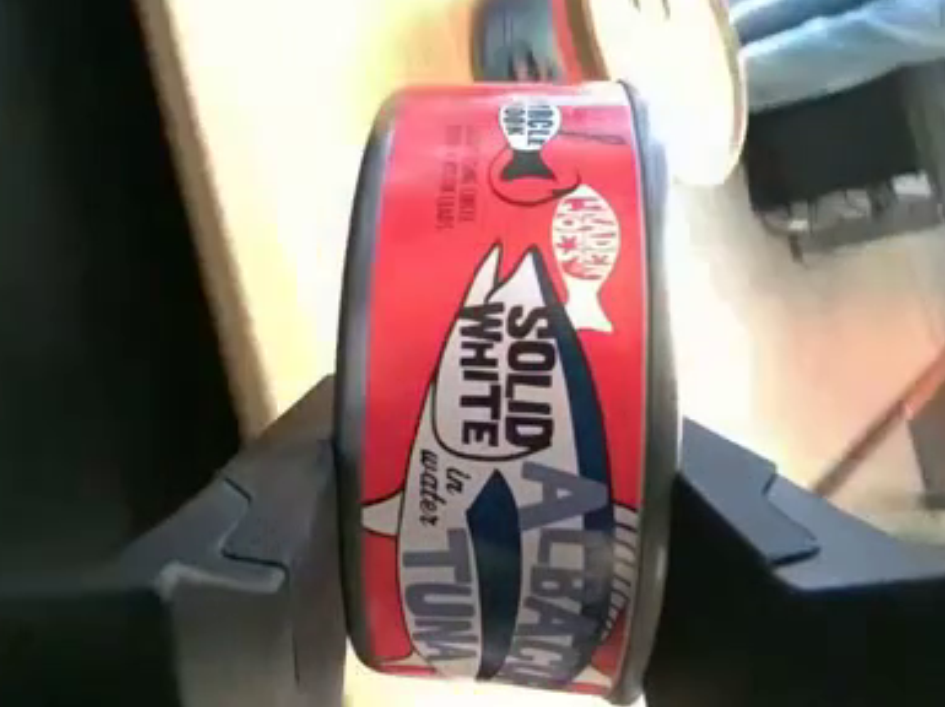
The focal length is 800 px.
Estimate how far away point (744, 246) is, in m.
2.49
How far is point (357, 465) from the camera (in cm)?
8.0
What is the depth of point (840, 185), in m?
2.46
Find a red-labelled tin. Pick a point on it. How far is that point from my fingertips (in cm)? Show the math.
Where the fingertips would meet: pixel (490, 410), depth ≈ 10.9 cm
Red-labelled tin: pixel (506, 406), depth ≈ 7.6 cm
Forward = object depth - fingertip depth = 7.6 - 10.9 = -3.3 cm
Right of the fingertips ≈ -0.2 cm
Down from the fingertips ≈ -0.6 cm
Total distance = sqrt(forward^2 + right^2 + down^2) = sqrt((-3.3)^2 + (-0.2)^2 + (-0.6)^2) = 3.4 cm
